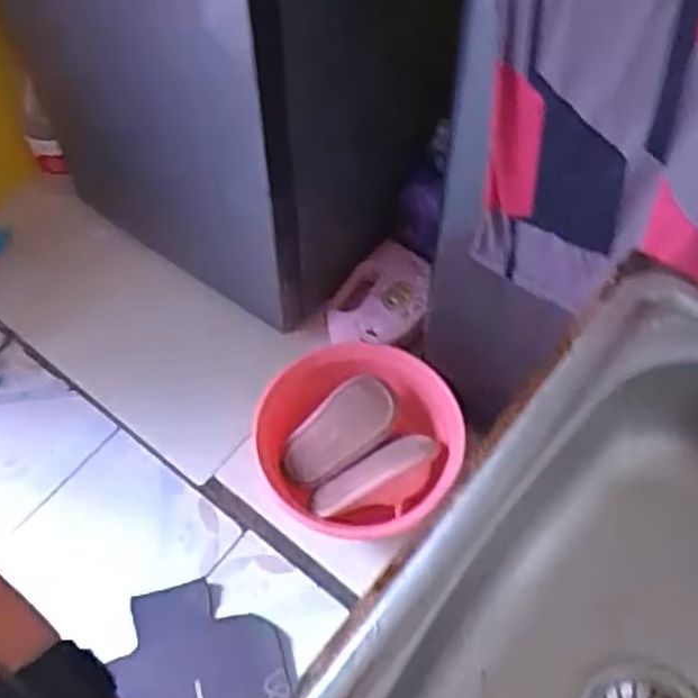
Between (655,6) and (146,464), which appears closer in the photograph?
(655,6)

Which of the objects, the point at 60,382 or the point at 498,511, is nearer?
the point at 498,511

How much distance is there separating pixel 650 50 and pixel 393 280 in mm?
736

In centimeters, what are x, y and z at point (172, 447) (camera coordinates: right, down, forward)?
(-35.0, 19.6, 154.4)

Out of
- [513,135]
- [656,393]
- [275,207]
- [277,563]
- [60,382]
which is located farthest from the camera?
[275,207]

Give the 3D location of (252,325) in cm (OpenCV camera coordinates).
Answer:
(-17.9, -4.4, 143.7)

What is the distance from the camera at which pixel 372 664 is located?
478 millimetres

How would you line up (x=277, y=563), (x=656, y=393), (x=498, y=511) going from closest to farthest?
1. (x=498, y=511)
2. (x=656, y=393)
3. (x=277, y=563)

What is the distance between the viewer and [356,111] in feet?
3.854

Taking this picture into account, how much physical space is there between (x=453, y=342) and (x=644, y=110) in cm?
64.1

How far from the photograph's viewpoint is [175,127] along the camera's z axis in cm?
129.8

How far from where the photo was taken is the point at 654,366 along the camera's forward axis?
0.602 metres

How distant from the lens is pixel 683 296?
62.6cm

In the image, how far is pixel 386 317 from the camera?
136.3 cm

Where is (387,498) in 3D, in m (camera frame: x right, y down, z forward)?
(0.055, 0.217, 1.159)

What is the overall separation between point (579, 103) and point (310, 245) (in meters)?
0.934

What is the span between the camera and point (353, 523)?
116.1 cm

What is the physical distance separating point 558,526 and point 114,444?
84.1cm

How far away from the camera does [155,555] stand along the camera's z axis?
120.7cm

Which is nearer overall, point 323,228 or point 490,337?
point 490,337

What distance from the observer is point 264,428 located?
50.11 inches

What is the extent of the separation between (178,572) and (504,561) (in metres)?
0.697

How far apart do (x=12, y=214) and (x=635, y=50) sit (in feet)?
4.023
